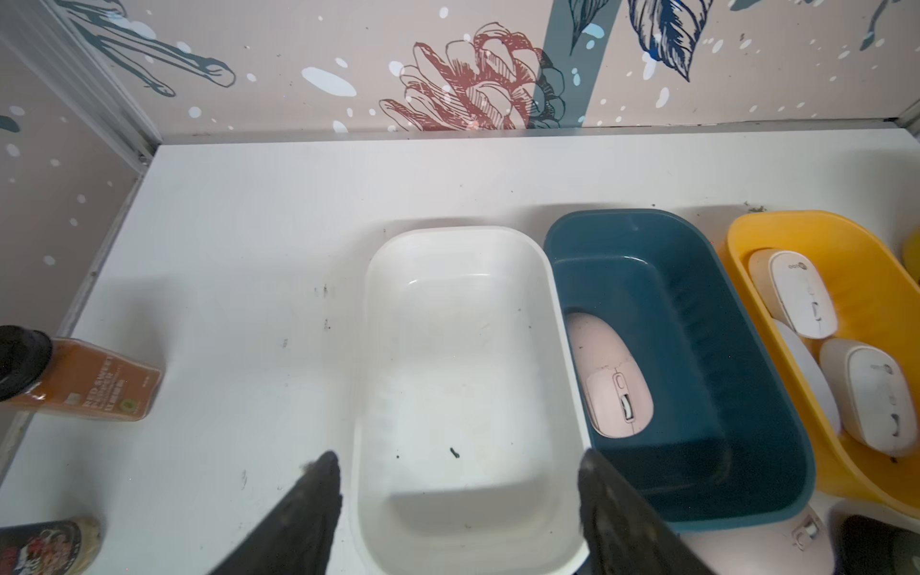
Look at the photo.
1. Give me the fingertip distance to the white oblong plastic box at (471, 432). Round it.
The fingertips are 20cm from the white oblong plastic box at (471, 432).
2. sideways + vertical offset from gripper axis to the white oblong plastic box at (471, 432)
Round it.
The in-plane displacement from the gripper axis to the white oblong plastic box at (471, 432) amounts to 1cm to the right and 15cm down.
